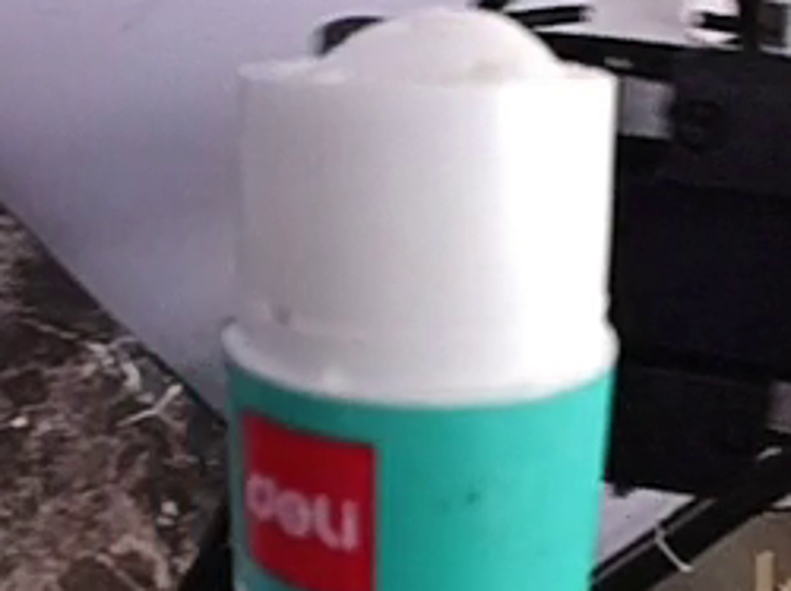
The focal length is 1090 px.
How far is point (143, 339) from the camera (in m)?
0.813
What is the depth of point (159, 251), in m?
0.785
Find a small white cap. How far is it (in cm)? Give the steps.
Location: (425, 169)
Edges: (420, 400), (425, 14)
Apparent size = √((425 - 420)² + (400 - 14)²) = 386 px
Real size ≈ 2.1 cm
Distance from the camera = focal length · real size / apparent size = 1090 · 2.1 / 386 = 5.9 cm
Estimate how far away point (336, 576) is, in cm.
6.3
